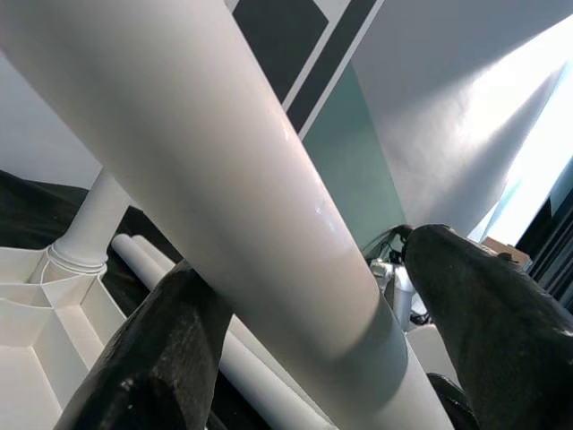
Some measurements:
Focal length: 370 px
1. How far back from the lens is the point at (32, 359)?
0.277 metres
2. How far back from the lens is the point at (237, 304)?
0.075 metres
3. How far back from the lens is the point at (245, 221)?
0.064 metres
4. How far back from the lens is the point at (36, 311)?
0.276 metres
5. How far back from the lens is the point at (141, 17)?
0.053 metres
6. How far back from the lens is the point at (97, 212)?
0.343 metres
7. what is distance between the point at (237, 304) and the point at (245, 221)
0.020 metres
